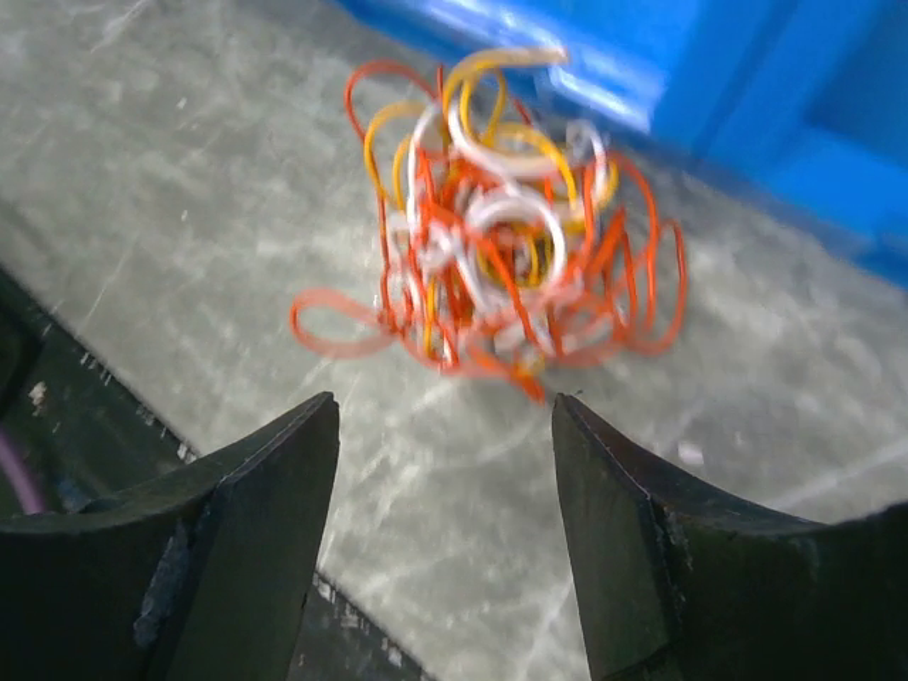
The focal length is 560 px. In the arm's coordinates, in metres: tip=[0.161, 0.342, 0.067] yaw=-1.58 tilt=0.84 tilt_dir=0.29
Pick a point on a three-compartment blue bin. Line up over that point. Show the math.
Three-compartment blue bin: at (781, 95)
Where the gripper would land: (498, 378)
Error right in the picture ~ 0.074 m
Error up in the picture ~ 0.068 m
Picture right, in the arm's axes = (cos(yaw), sin(yaw)) = (cos(-1.58), sin(-1.58)) = (-0.009, -1.000)
Picture up, in the arm's axes = (-sin(yaw), cos(yaw)) = (1.000, -0.009)
Move = error right * picture right + error up * picture up = 0.074 * (-0.009, -1.000) + 0.068 * (1.000, -0.009) = (0.067, -0.075) m
Goal = tip + move = (0.161, 0.342) + (0.067, -0.075) = (0.228, 0.267) m
Length of the move = sqrt(0.067**2 + (-0.075)**2) = 0.101 m
Lined up before moving (within 0.02 m)? 0.101 >= 0.02, so no
